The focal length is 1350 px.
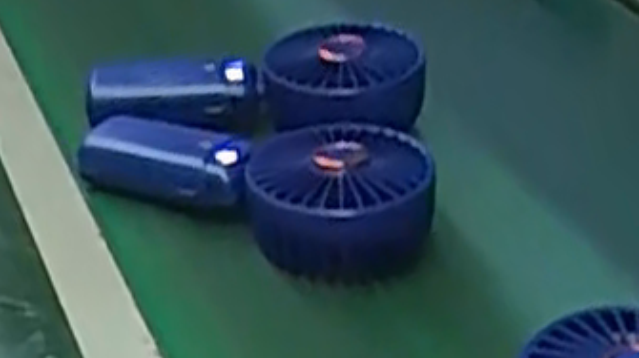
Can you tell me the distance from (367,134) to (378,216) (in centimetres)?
6.8

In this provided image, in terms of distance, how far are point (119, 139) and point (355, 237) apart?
5.82 inches

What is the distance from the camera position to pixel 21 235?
24.14 inches

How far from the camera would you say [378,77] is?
2.390 feet

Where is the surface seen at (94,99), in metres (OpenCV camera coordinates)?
(-0.124, -0.044, 0.737)

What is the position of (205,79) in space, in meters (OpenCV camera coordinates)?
(-0.061, -0.053, 0.716)

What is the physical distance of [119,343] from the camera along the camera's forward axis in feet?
1.86

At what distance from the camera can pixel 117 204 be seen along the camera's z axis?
0.68 m

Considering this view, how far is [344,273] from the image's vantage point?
24.14 inches

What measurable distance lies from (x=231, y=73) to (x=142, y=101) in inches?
2.48

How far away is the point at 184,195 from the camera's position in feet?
2.18

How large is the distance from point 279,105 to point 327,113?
0.121ft

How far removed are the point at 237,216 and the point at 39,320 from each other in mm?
123

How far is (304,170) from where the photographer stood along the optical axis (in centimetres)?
63.0

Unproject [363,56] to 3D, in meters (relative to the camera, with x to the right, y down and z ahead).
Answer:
(0.023, -0.066, 0.727)

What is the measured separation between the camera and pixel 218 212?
2.147 ft

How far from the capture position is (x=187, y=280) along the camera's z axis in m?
0.69

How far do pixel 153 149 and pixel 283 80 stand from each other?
98mm
